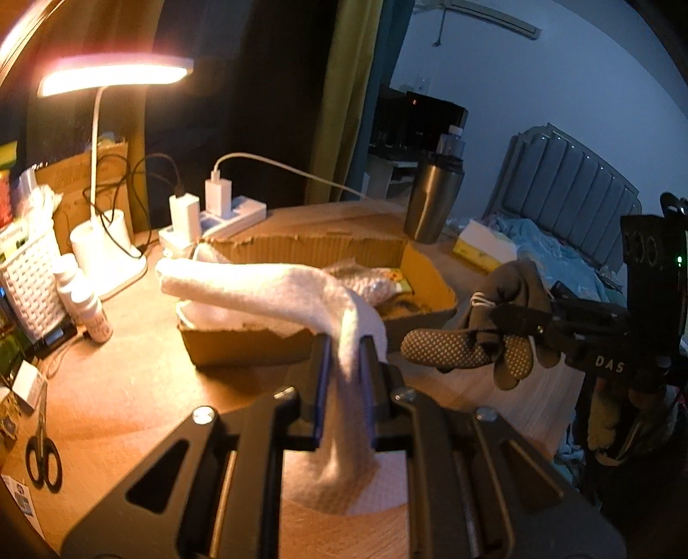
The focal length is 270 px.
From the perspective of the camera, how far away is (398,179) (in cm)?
128.8

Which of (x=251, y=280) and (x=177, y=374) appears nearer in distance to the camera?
(x=251, y=280)

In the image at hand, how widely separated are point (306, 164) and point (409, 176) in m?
0.685

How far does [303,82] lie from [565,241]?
7.202 feet

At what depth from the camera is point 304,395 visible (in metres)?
0.081

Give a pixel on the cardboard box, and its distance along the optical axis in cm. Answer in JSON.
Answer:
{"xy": [241, 348], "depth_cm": 20.0}

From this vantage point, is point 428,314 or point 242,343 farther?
point 428,314

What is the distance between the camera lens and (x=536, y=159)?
1.451 metres

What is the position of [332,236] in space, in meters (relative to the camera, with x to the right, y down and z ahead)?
(-0.011, -0.049, 0.305)

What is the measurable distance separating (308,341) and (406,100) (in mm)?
1881

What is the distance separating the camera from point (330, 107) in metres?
0.790

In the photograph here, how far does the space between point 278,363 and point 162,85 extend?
73.7cm

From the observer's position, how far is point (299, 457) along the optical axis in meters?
0.104

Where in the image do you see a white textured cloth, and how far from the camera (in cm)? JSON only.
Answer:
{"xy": [275, 288], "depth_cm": 11.9}

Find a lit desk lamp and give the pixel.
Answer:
(112, 78)

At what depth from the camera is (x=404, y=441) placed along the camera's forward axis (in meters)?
0.066

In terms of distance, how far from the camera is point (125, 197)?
280 mm

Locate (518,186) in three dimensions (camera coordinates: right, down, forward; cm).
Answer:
(138.0, -71.8, 163.0)

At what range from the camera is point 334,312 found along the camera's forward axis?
0.122 metres

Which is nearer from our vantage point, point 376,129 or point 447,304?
point 447,304
